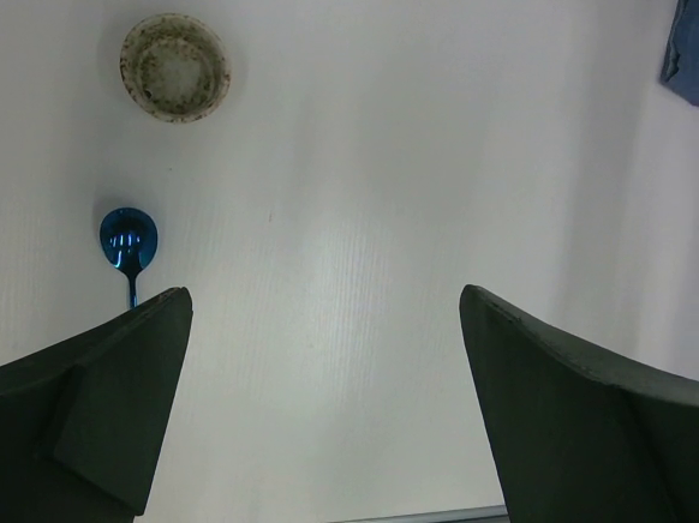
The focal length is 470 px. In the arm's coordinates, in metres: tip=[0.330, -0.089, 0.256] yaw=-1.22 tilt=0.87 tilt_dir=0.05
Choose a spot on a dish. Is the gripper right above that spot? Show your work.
Dish: pixel (174, 67)
Going straight down, the gripper lands at: (227, 245)
Offset right in the image ≈ -0.039 m
Offset up in the image ≈ 0.133 m
Image right, in the arm's axes = (cos(yaw), sin(yaw)) = (cos(-1.22), sin(-1.22)) = (0.344, -0.939)
Image up, in the arm's axes = (-sin(yaw), cos(yaw)) = (0.939, 0.344)
Move = offset right * image right + offset up * image up = -0.039 * (0.344, -0.939) + 0.133 * (0.939, 0.344) = (0.111, 0.082) m
New position = tip + move = (0.330, -0.089) + (0.111, 0.082) = (0.441, -0.007) m
Length of the move = sqrt(0.111^2 + 0.082^2) = 0.138 m
Lined up (within 0.02 m)? 0.138 >= 0.02, so no
